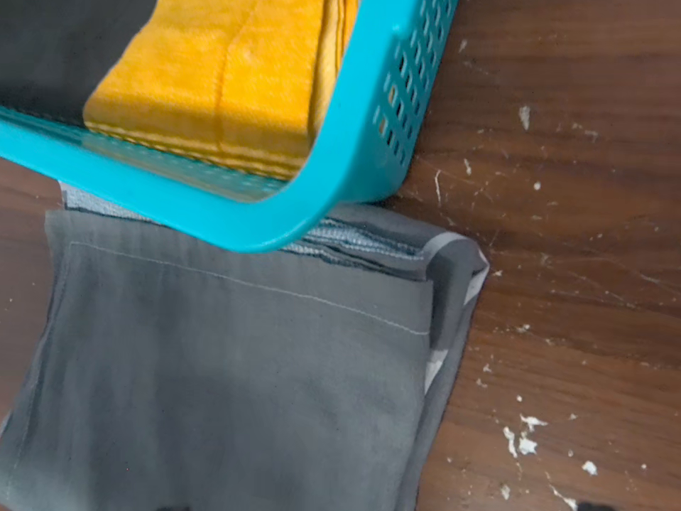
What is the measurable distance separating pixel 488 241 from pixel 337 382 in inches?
3.67

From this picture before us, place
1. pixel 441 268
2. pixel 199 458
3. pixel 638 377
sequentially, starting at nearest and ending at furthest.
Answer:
pixel 638 377, pixel 441 268, pixel 199 458

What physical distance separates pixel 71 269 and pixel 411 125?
269 millimetres

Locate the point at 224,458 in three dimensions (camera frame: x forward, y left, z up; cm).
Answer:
(25.1, 6.0, -10.0)

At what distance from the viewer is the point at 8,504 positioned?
0.331m

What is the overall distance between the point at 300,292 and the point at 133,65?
5.11 inches

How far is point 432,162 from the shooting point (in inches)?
8.87

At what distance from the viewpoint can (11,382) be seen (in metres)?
0.359

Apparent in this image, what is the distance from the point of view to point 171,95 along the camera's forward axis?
21.7cm

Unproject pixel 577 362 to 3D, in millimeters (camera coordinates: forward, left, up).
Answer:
(186, -93, -39)

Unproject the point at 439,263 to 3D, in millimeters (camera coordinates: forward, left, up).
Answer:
(211, -44, -3)

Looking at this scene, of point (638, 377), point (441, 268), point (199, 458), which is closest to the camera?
point (638, 377)

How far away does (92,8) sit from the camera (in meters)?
0.264

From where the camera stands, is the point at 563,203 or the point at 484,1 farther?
the point at 484,1

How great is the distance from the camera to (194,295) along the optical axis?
280 millimetres

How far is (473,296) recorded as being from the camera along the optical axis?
0.207 m

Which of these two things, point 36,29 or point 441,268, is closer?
point 441,268

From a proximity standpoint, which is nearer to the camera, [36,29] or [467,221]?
[467,221]

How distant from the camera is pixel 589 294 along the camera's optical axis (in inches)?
7.36

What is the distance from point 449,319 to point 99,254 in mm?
246

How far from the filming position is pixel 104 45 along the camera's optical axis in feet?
0.815

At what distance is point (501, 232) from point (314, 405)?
0.382 ft

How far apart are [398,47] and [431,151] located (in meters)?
0.102
